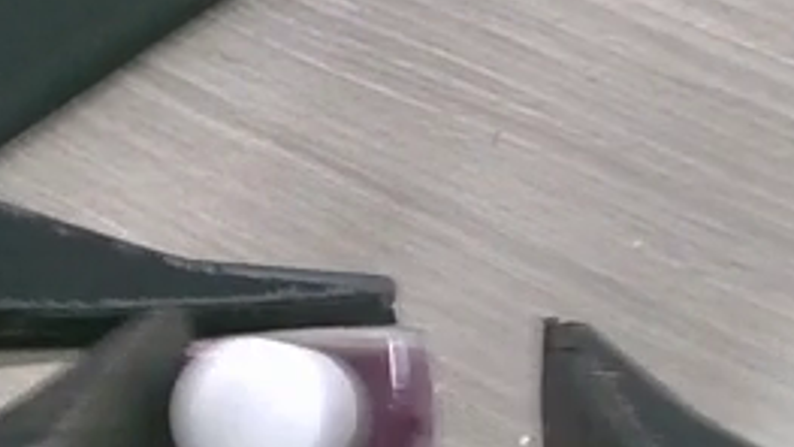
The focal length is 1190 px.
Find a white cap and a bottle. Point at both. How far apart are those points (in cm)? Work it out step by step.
White cap: pixel (264, 409), depth ≈ 11.9 cm
Bottle: pixel (324, 409), depth ≈ 12.0 cm
Difference across the image ≈ 0.6 cm
Depth difference = 12.0 - 11.9 = 0.1 cm
Straight-line distance = sqrt(difference across the image^2 + depth difference^2) = sqrt(0.6^2 + 0.1^2) = 0.6 cm
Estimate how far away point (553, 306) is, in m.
0.41
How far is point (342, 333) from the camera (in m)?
0.16
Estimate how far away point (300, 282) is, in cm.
16.8
